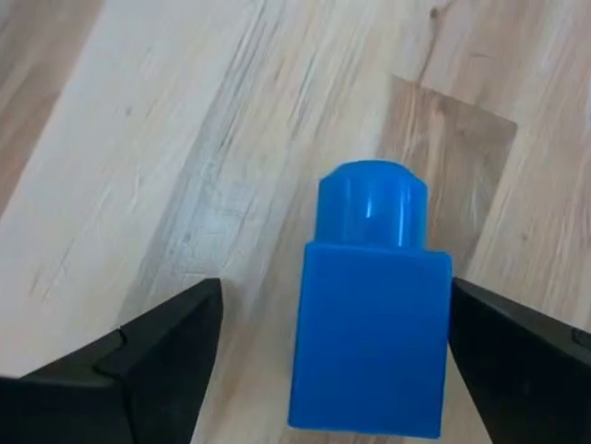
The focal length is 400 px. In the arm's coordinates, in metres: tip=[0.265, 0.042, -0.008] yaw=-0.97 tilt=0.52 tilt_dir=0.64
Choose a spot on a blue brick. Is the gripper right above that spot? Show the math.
Blue brick: pixel (371, 335)
Where the gripper would land: (338, 296)
Gap right in the picture ≈ 0.005 m
Gap up in the picture ≈ -0.008 m
Picture right, in the arm's axes = (cos(yaw), sin(yaw)) = (cos(-0.97), sin(-0.97)) = (0.565, -0.825)
Picture up, in the arm's axes = (-sin(yaw), cos(yaw)) = (0.825, 0.565)
Move = gap right × picture right + gap up × picture up = 0.005 × (0.565, -0.825) + (-0.008) × (0.825, 0.565) = (-0.004, -0.009) m
New position = tip + move = (0.265, 0.042) + (-0.004, -0.009) = (0.261, 0.033) m
Length of the move = √((-0.004)² + (-0.009)²) = 0.010 m
Lined up (within 0.02 m)? 0.010 < 0.02, so yes
